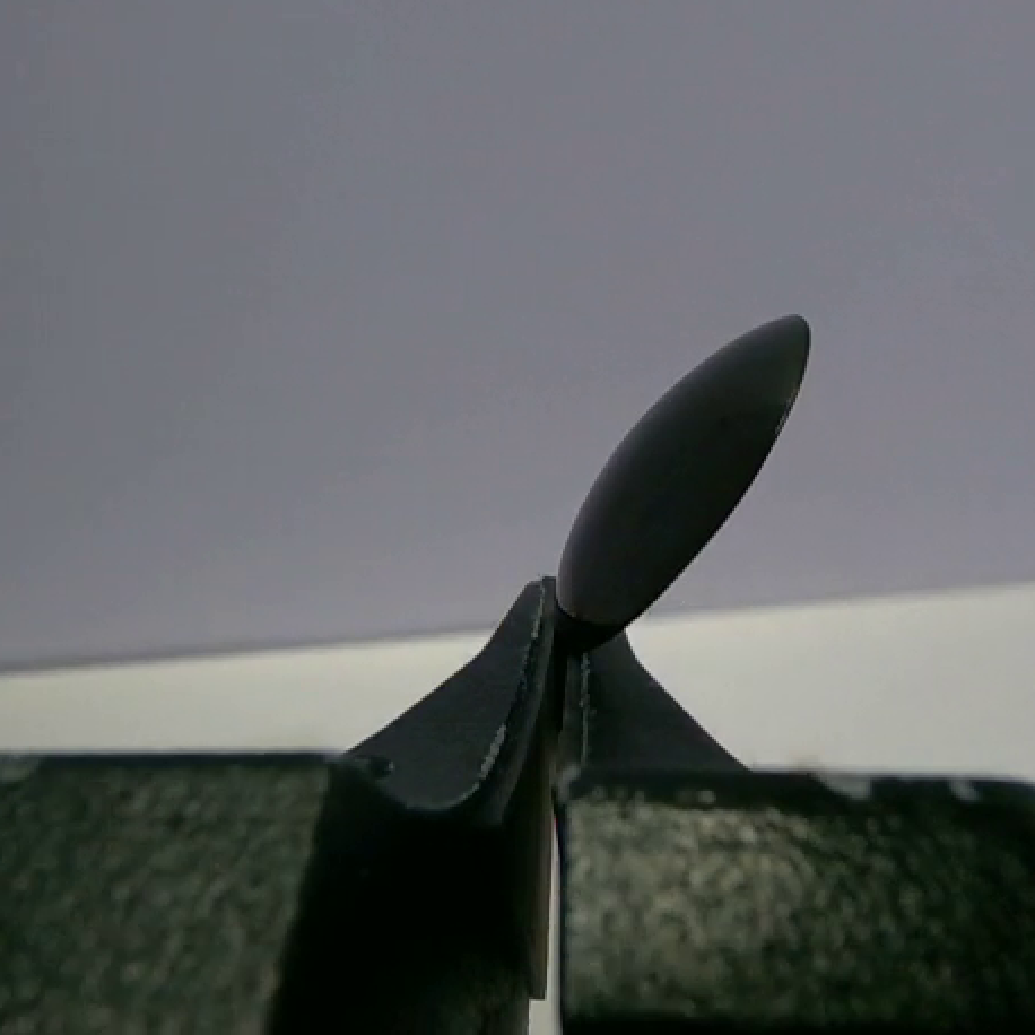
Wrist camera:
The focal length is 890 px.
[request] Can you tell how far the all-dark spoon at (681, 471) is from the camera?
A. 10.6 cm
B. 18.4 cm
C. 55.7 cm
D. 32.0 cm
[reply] A
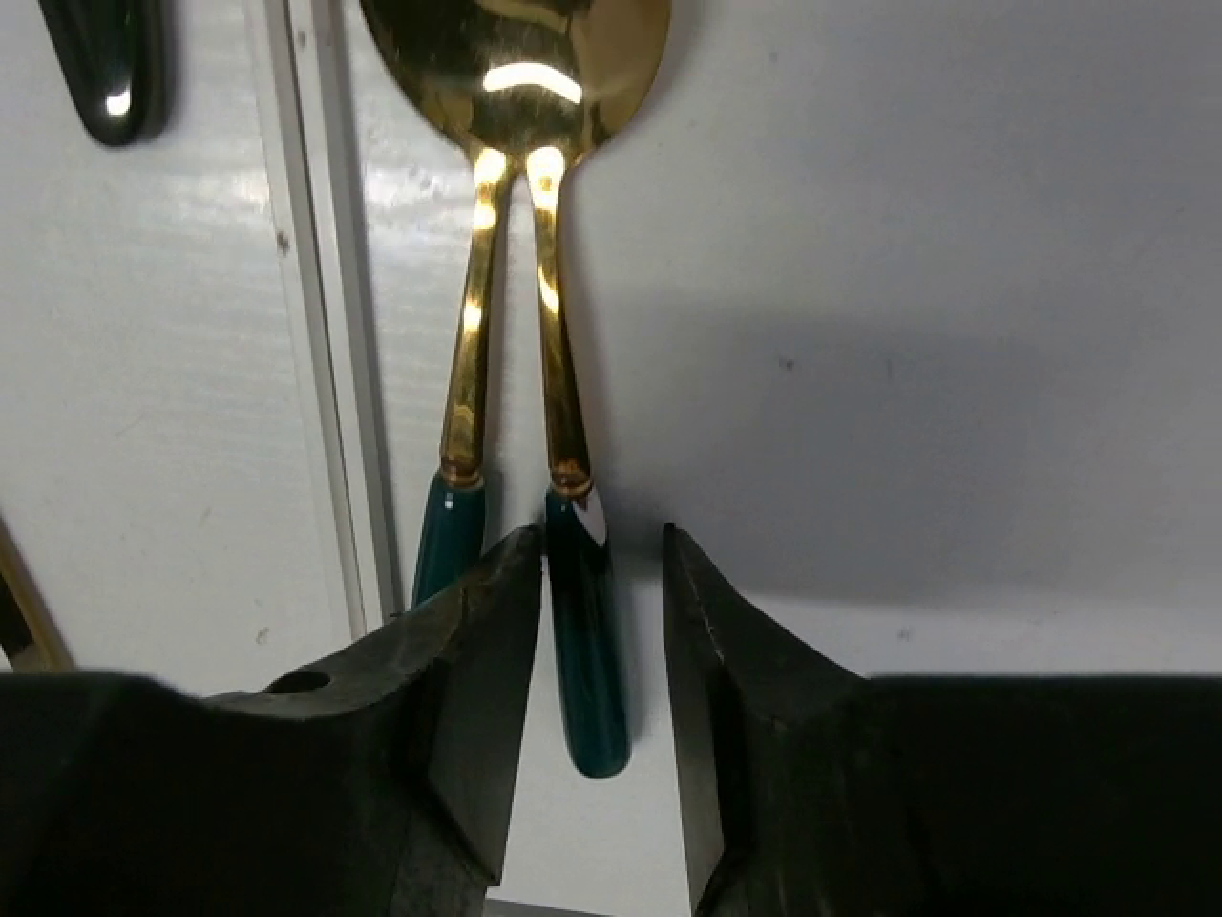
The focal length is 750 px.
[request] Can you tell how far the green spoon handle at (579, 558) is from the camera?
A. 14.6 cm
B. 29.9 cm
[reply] A
